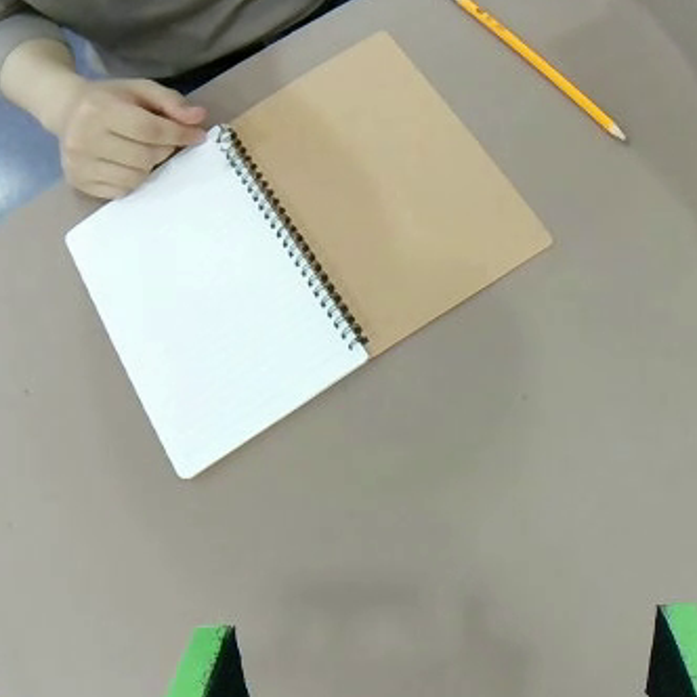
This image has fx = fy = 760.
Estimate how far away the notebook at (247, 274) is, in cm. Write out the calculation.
True size ≈ 27.6 cm
Edge pixels: (121, 356), (466, 132)
Size in the image = √((466 - 121)² + (356 - 132)²) = 411 px
Distance = focal length · true size / size in the image = 760 · 27.6 / 411 = 51.0 cm
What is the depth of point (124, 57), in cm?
69.1
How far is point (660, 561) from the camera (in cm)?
41.2
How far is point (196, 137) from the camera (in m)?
0.505
